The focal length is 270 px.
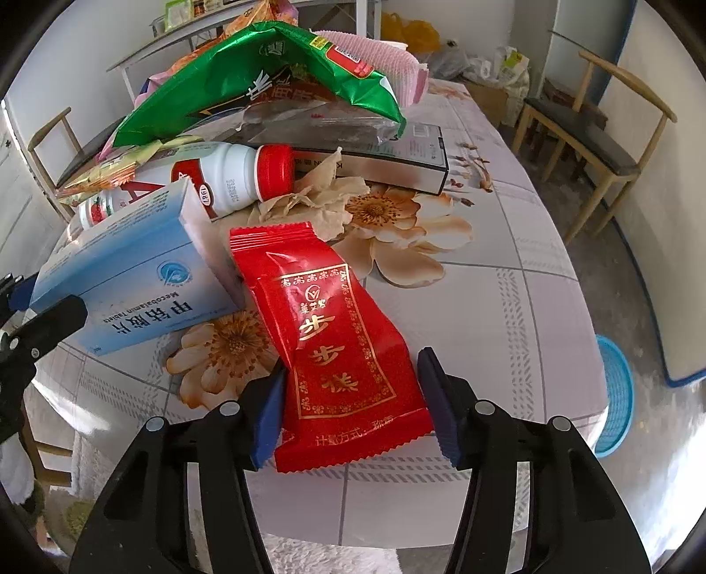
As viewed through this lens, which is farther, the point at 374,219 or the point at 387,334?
the point at 374,219

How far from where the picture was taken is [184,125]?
124 millimetres

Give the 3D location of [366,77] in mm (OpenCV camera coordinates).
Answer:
(4, -121, 120)

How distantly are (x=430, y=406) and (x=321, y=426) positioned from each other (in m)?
0.041

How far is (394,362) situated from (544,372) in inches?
3.45

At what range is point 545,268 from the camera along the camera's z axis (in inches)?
6.08

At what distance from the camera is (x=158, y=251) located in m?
0.093

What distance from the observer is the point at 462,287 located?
0.481 feet

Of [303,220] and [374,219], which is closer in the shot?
[303,220]

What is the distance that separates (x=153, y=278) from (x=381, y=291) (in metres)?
0.118

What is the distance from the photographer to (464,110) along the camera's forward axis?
0.296m

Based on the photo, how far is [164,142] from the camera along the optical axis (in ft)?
0.416

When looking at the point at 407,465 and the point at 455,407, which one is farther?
the point at 407,465

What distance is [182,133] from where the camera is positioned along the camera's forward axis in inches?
5.37

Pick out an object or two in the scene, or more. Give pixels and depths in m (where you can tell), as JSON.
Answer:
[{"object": "wooden chair", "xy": [591, 128]}, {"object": "blue basket", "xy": [613, 393]}, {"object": "long grey box", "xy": [397, 159], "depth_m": 0.172}, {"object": "red snack packet", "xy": [340, 345], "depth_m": 0.107}]

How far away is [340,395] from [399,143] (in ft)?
0.576

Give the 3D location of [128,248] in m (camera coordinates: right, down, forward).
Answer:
(-0.102, -0.018, 0.086)

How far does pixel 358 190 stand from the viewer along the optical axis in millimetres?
161
